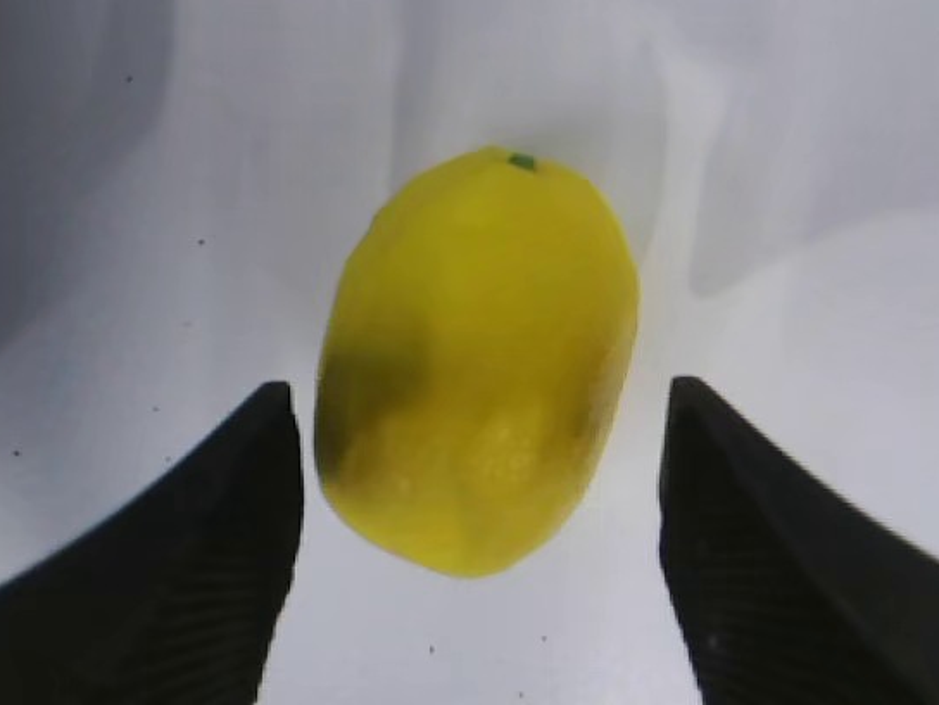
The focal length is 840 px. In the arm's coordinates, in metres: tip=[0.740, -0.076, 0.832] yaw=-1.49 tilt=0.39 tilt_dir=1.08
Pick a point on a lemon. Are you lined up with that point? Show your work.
Lemon: at (478, 362)
Where the gripper would land: (474, 437)
Gap right in the image ≈ 0.000 m
Gap up in the image ≈ 0.012 m
Image right, in the arm's axes = (cos(yaw), sin(yaw)) = (cos(-1.49), sin(-1.49)) = (0.081, -0.997)
Image up, in the arm's axes = (-sin(yaw), cos(yaw)) = (0.997, 0.081)
Move = gap right * image right + gap up * image up = 0.000 * (0.081, -0.997) + 0.012 * (0.997, 0.081) = (0.012, 0.001) m
Goal = tip + move = (0.740, -0.076) + (0.012, 0.001) = (0.752, -0.075) m
Length of the move = sqrt(0.012^2 + 0.001^2) = 0.012 m
Lined up (within 0.02 m)? 0.012 < 0.02, so yes
